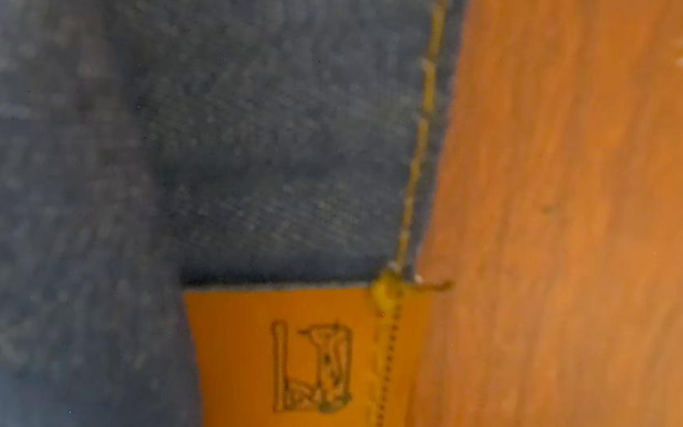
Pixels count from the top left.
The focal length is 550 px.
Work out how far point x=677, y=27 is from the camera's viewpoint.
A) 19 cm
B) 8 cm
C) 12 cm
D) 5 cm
B) 8 cm
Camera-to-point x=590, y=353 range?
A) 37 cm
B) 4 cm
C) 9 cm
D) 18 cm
C) 9 cm
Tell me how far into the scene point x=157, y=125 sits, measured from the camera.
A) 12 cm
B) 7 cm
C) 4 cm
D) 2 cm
B) 7 cm
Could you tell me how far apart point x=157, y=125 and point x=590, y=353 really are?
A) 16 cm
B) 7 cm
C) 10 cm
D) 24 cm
B) 7 cm
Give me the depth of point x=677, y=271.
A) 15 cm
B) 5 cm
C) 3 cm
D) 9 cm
D) 9 cm
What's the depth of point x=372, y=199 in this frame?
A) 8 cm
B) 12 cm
A) 8 cm
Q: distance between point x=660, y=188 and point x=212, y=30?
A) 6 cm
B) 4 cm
A) 6 cm
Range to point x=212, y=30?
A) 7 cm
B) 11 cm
A) 7 cm
